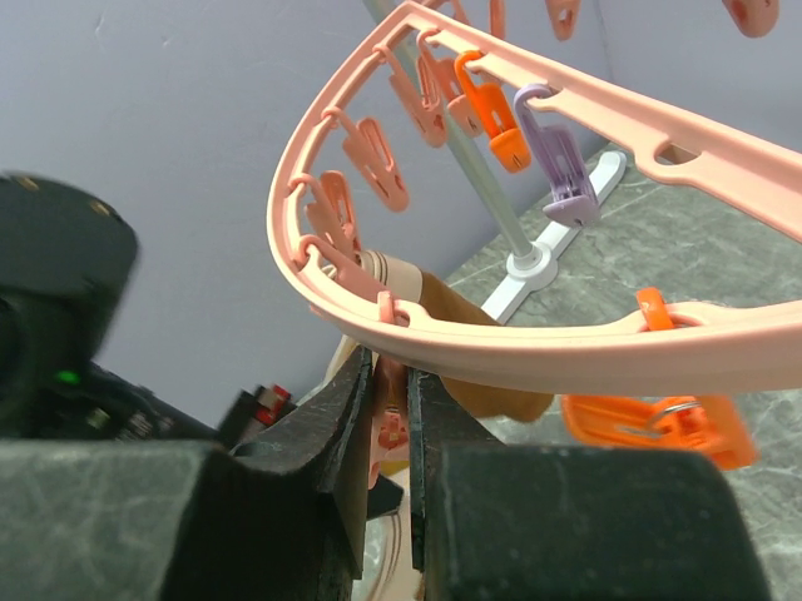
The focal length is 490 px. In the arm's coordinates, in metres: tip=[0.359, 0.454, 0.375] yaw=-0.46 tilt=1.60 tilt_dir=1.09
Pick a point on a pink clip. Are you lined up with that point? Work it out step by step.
Pink clip: at (391, 420)
Where the gripper would land if lowered straight down: (393, 359)
Gap right in the image ≈ -0.007 m
Gap up in the image ≈ -0.012 m
Image right, in the arm's axes = (cos(yaw), sin(yaw)) = (cos(-0.46), sin(-0.46)) = (0.896, -0.444)
Image up, in the arm's axes = (-sin(yaw), cos(yaw)) = (0.444, 0.896)
Move = gap right × image right + gap up × image up = -0.007 × (0.896, -0.444) + (-0.012) × (0.444, 0.896) = (-0.012, -0.008) m
Target = tip + move = (0.359, 0.454) + (-0.012, -0.008) = (0.347, 0.446) m
Length of the move = √((-0.012)² + (-0.008)²) = 0.014 m
Lined up (within 0.02 m)? 0.014 < 0.02, so yes
